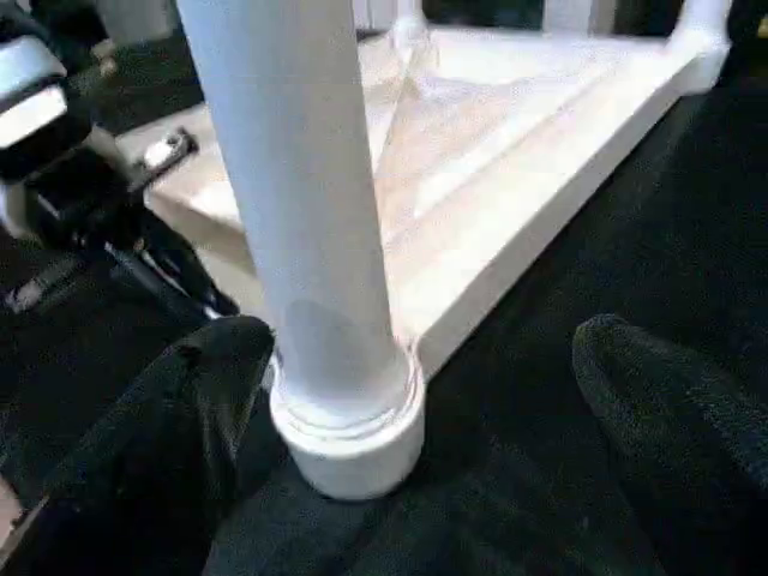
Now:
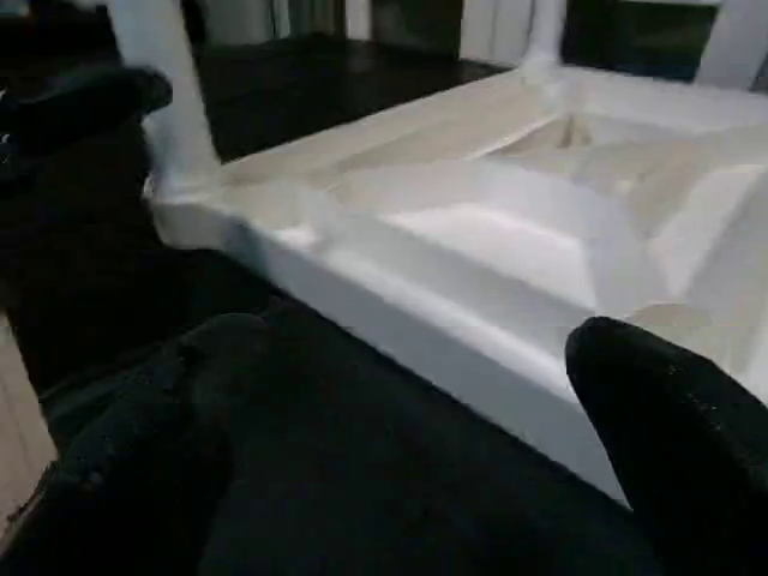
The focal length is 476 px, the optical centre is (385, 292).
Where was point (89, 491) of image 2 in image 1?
on the gripper
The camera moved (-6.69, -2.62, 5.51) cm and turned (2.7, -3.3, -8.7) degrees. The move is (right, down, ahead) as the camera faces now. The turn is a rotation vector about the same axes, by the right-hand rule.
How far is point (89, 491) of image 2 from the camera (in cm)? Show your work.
Match in image 1: it moves with the camera, so can't triangulate
Depth by eye ≈ 5.9 cm
